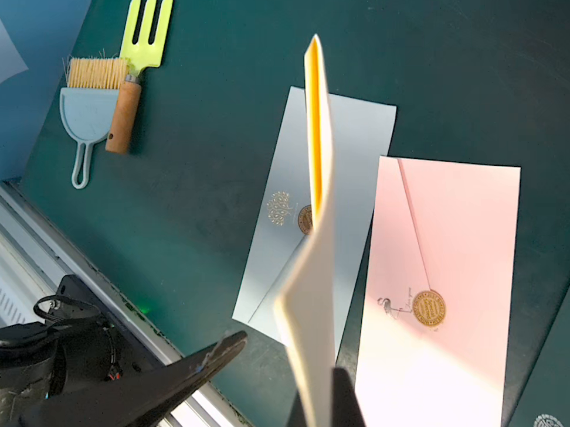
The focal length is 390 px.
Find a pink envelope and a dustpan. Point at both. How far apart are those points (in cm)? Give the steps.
Pink envelope: pixel (446, 208), depth ≈ 31.9 cm
Dustpan: pixel (86, 106), depth ≈ 51.1 cm
Difference in the image plane ≈ 41.5 cm
Depth difference = 51.1 - 31.9 = 19.2 cm
Straight-line distance = √(difference in the image plane² + depth difference²) = √(41.5² + 19.2²) = 45.7 cm
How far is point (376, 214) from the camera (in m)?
0.343
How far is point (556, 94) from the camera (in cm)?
29.7
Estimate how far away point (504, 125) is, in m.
0.309
